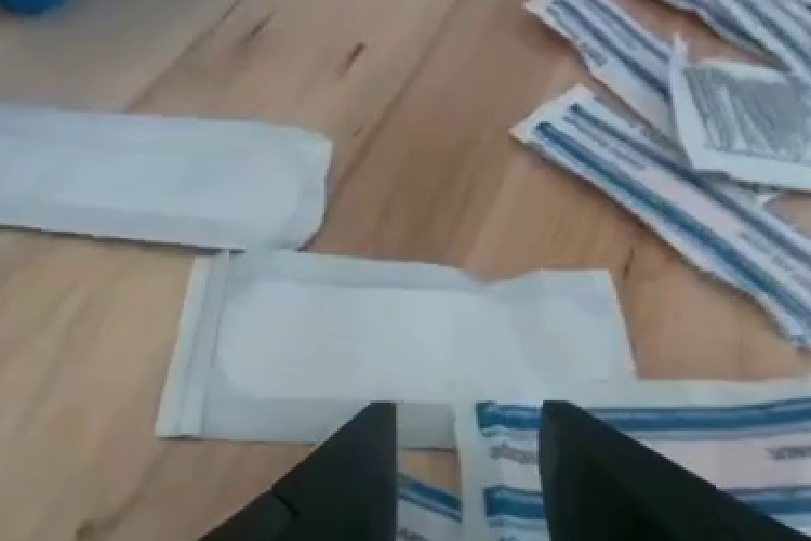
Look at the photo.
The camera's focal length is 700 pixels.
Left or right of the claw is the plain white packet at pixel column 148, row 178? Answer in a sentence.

Compared with the jaws, the plain white packet at pixel column 148, row 178 is off to the left.

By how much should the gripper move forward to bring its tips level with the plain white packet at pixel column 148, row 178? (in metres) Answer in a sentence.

Depth-wise, along the approach, the plain white packet at pixel column 148, row 178 lies in front of the fingers by 0.057 m.

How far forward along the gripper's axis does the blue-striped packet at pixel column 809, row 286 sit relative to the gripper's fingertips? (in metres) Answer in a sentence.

Along the gripper's pointing direction, the blue-striped packet at pixel column 809, row 286 lies ahead of the fingertips by 0.058 m.

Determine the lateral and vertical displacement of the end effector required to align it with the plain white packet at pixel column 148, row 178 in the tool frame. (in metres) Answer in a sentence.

The in-plane displacement from the gripper axis to the plain white packet at pixel column 148, row 178 amounts to 0.067 m left and 0.032 m up.

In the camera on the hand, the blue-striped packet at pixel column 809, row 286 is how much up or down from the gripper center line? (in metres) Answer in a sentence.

In the gripper's own frame, the blue-striped packet at pixel column 809, row 286's up/down displacement from the approach line is 0.007 m up.

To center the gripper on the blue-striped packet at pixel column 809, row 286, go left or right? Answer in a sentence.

The lateral correction needed for the blue-striped packet at pixel column 809, row 286 is to the right.

